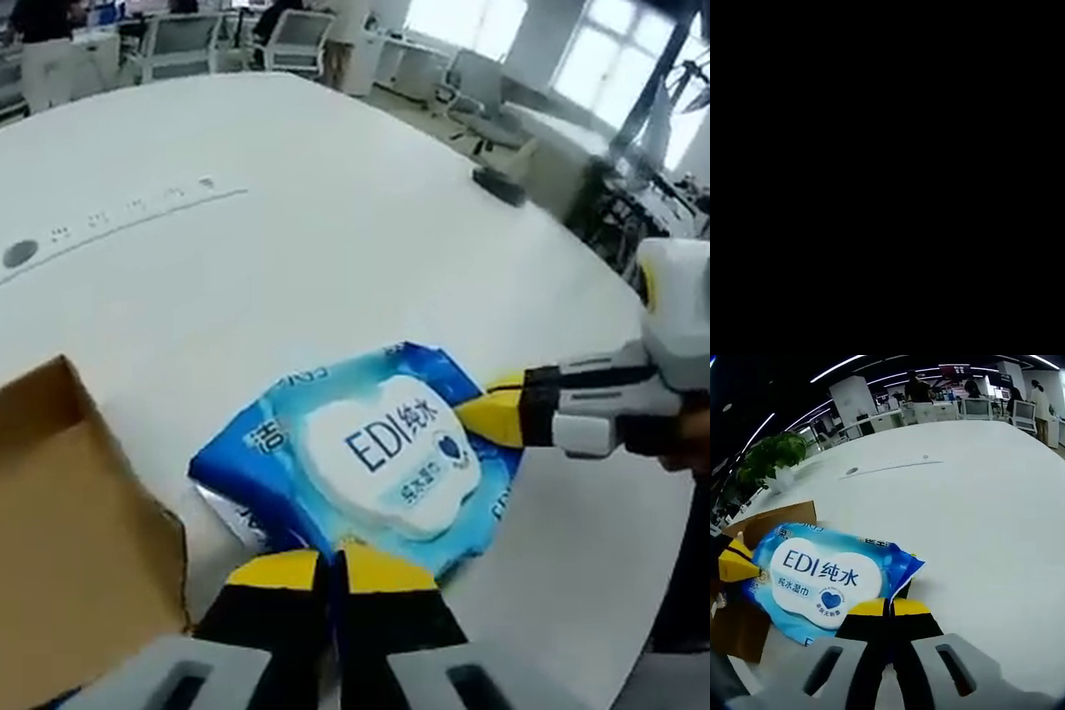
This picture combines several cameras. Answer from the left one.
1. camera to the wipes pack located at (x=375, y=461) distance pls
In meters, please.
0.150
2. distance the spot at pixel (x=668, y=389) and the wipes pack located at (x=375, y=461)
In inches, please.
5.7
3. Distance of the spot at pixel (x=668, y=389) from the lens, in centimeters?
14.1
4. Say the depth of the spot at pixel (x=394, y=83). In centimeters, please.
355.6
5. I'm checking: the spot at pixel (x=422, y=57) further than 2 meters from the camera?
yes
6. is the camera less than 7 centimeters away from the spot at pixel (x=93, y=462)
no
